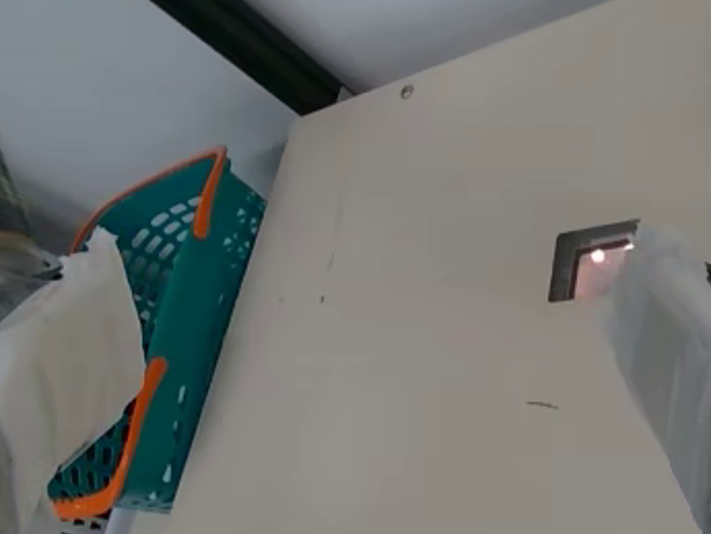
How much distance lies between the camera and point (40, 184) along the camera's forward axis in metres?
1.356

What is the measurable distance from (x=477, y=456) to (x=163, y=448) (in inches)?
13.53

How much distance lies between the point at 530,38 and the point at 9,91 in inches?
29.16

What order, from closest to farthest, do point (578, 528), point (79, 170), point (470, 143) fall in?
point (578, 528), point (470, 143), point (79, 170)

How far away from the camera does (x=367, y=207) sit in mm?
714

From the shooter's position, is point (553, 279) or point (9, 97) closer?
point (553, 279)

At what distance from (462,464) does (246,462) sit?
231mm

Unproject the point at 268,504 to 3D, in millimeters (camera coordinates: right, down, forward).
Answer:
(-67, 186, 637)

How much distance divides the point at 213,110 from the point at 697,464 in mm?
958

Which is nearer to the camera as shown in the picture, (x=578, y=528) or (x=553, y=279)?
(x=578, y=528)

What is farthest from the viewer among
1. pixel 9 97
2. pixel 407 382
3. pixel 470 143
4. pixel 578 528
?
pixel 9 97

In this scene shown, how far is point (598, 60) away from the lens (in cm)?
58.5

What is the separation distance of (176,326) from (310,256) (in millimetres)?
140

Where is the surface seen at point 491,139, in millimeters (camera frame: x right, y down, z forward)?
(108, -100, 634)

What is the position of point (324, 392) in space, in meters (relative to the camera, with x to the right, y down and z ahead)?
(-0.024, 0.100, 0.646)

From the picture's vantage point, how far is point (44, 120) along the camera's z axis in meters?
1.146

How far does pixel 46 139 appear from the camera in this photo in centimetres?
119.8

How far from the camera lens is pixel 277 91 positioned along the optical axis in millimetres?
858

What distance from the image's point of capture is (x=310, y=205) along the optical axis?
0.782 metres

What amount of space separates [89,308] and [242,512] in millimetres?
585

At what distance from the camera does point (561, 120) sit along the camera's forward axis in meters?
0.587

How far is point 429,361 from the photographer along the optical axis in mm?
578

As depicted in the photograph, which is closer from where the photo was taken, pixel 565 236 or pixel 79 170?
pixel 565 236
